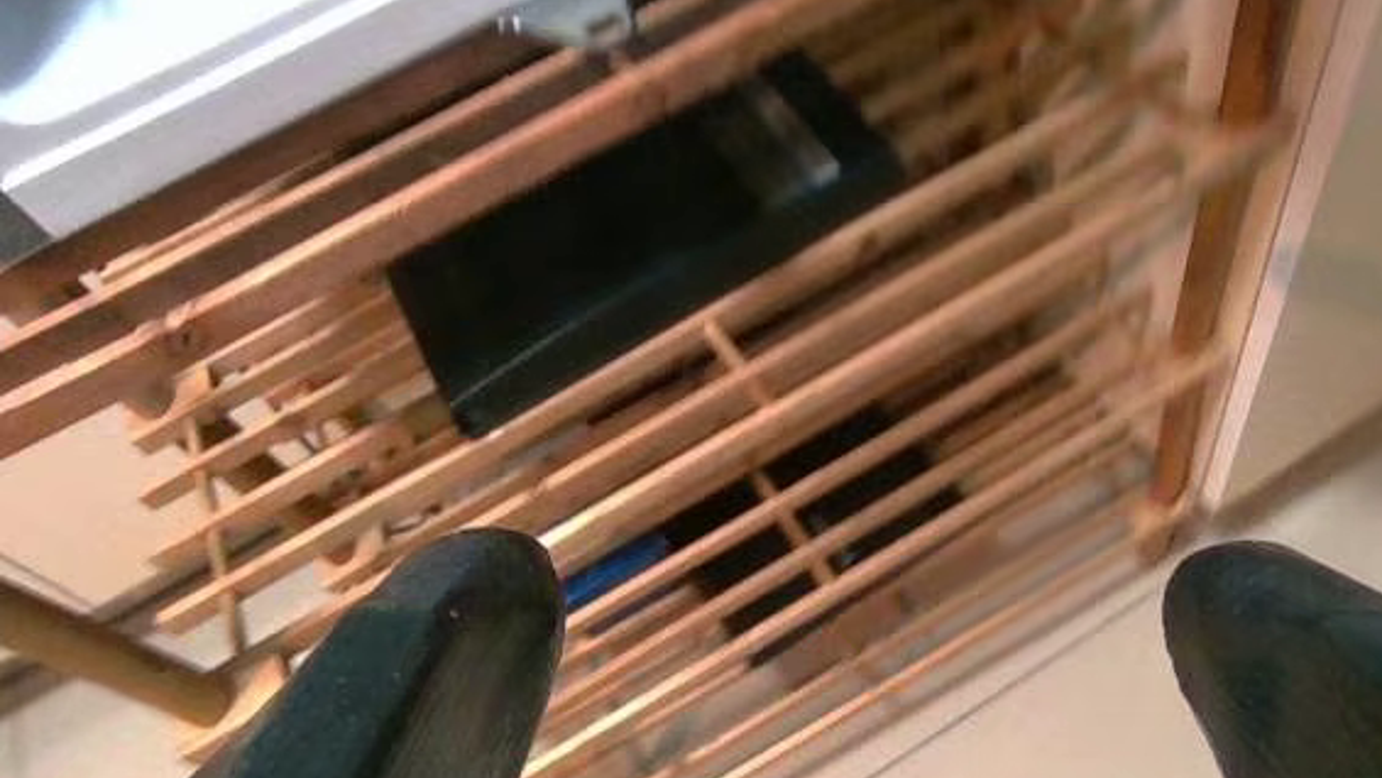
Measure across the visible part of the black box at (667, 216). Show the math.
True size: about 24.2 cm
Edges: (424, 357), (856, 107)
Size in the image = sqrt((856 - 424)^2 + (357 - 107)^2) = 499 px
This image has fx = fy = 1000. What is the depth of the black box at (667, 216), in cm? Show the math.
Depth = focal length * true size / size in the image = 1000 * 24.2 / 499 = 48.5 cm
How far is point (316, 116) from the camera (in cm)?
31.1
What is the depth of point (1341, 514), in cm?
85.0
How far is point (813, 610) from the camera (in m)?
0.626
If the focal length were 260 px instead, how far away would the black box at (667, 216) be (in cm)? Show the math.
Depth = focal length * true size / size in the image = 260 * 24.2 / 499 = 12.6 cm
